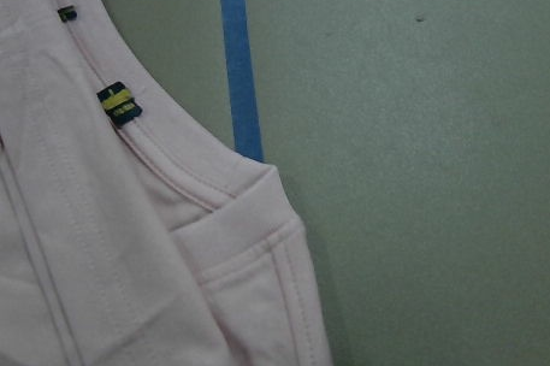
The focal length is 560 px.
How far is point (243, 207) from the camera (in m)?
0.193
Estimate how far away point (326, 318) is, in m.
0.179
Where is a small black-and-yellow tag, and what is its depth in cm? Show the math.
Location: (119, 102)
Endpoints: (105, 112), (132, 95)
Size in the image = sqrt((132 - 105)**2 + (112 - 95)**2) = 32 px
True size ~ 1.2 cm
Depth = focal length * true size / size in the image = 560 * 1.2 / 32 = 21.0 cm
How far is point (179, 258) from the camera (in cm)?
18.8
